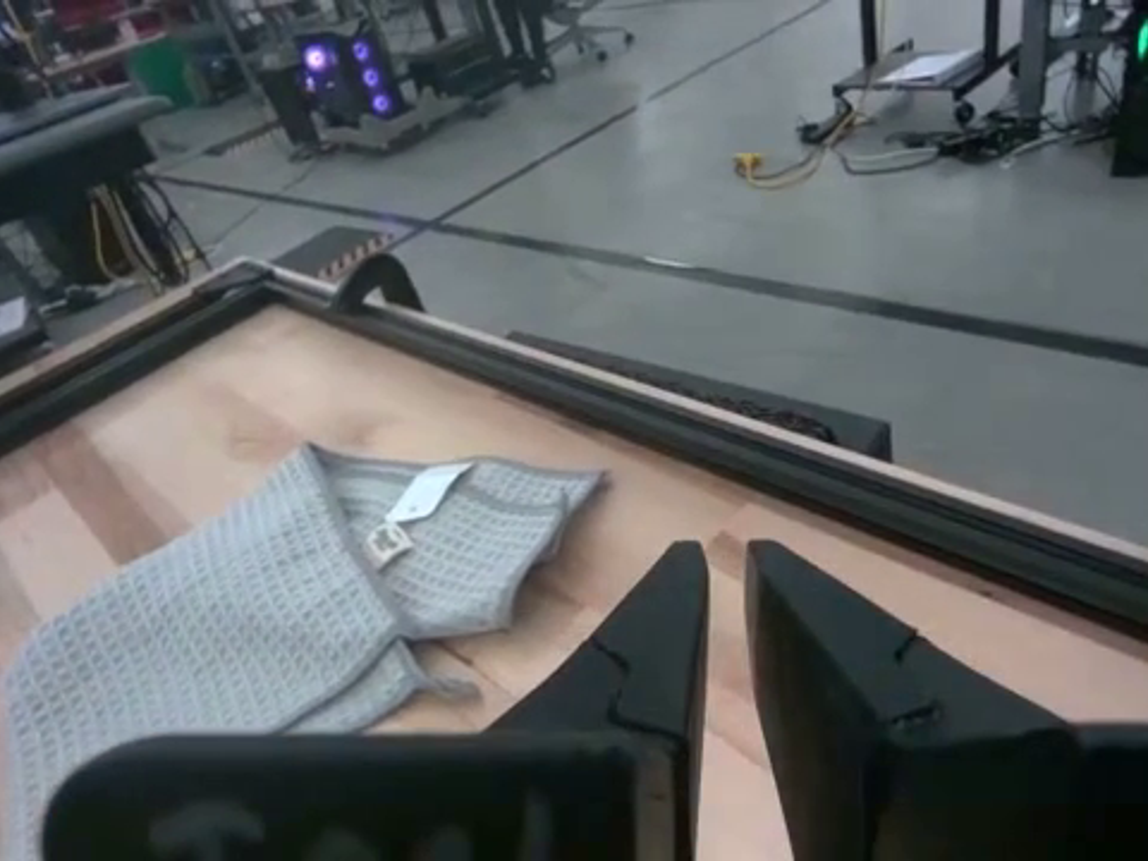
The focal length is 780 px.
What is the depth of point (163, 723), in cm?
34.0
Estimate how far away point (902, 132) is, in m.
2.991
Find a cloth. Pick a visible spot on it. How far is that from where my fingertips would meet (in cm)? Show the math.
Where the fingertips would meet: at (722, 568), depth ≈ 10.9 cm
Cloth: at (245, 632), depth ≈ 36.2 cm
Forward = object depth - fingertip depth = 36.2 - 10.9 = 25.3 cm
Right of the fingertips ≈ -19.9 cm
Down from the fingertips ≈ 7.4 cm
Straight-line distance = sqrt(forward^2 + right^2 + down^2) = sqrt(25.3^2 + (-19.9)^2 + 7.4^2) = 33.0 cm
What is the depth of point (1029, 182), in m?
2.432
